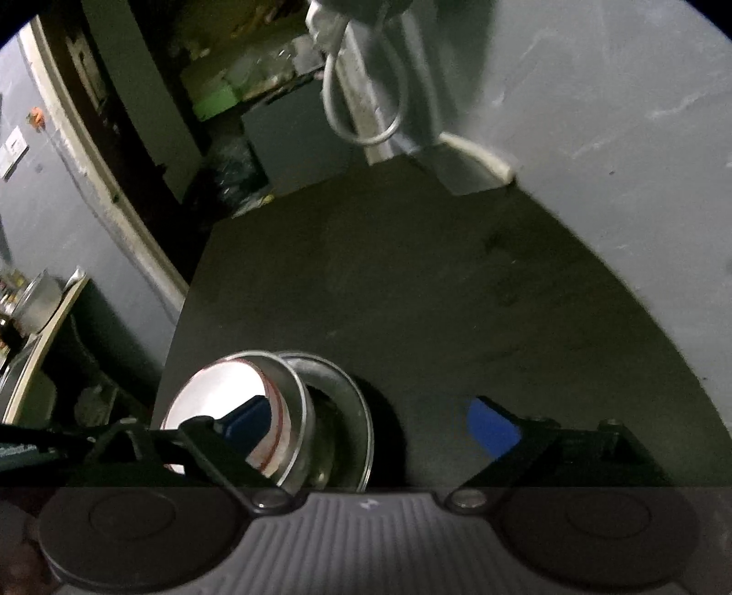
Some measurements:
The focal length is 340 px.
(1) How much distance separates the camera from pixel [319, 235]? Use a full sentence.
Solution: Seen from the camera, pixel [319, 235] lies at a depth of 45 cm.
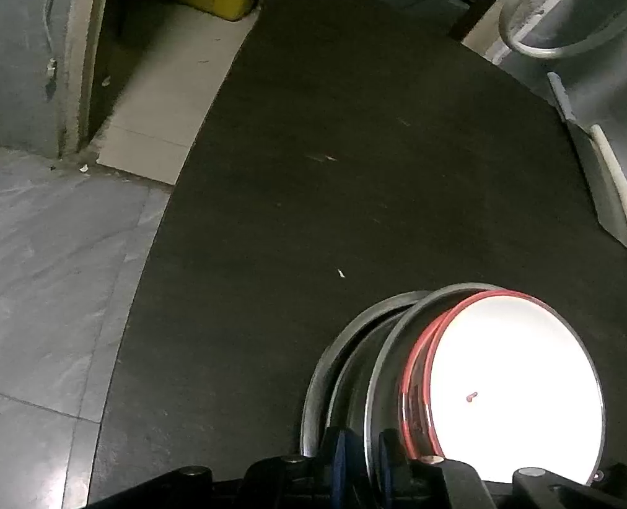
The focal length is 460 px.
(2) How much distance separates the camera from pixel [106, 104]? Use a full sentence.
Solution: Seen from the camera, pixel [106, 104] lies at a depth of 115 cm.
